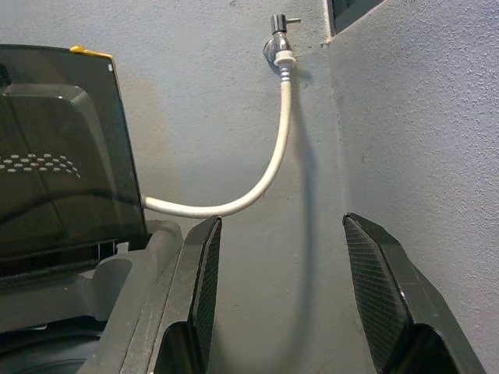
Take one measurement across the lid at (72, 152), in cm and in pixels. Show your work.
Real size ≈ 29.1 cm
Edge pixels: (72, 51), (72, 266)
Apparent size = 266 − 51 = 215 px
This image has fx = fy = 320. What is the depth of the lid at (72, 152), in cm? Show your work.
Depth = focal length × real size / apparent size = 320 × 29.1 / 215 = 43.3 cm
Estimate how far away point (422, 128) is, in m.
0.413
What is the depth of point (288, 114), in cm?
49.1
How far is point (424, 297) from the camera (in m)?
0.070
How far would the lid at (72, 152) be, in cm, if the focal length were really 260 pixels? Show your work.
Depth = focal length × real size / apparent size = 260 × 29.1 / 215 = 35.2 cm
